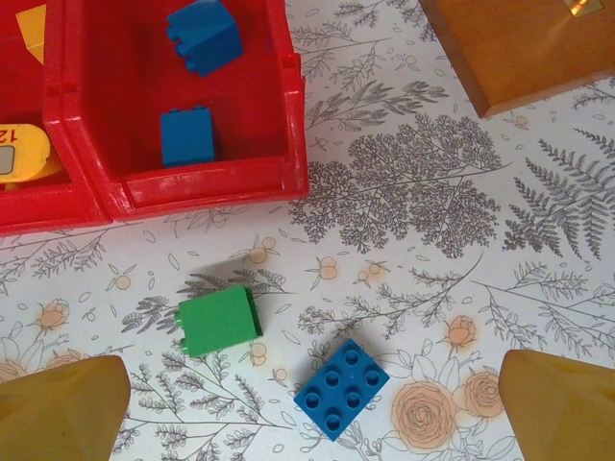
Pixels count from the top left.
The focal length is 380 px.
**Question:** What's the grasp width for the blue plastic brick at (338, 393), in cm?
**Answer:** That'd be about 3.0 cm.

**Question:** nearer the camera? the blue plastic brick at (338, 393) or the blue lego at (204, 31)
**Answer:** The blue plastic brick is in front.

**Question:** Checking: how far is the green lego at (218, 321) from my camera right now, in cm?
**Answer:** Roughly 20.8 cm from the viewpoint.

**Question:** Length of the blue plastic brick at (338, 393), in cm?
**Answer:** I'd say 4.7 cm.

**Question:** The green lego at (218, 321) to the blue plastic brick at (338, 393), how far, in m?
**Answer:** Looks like 0.079 m.

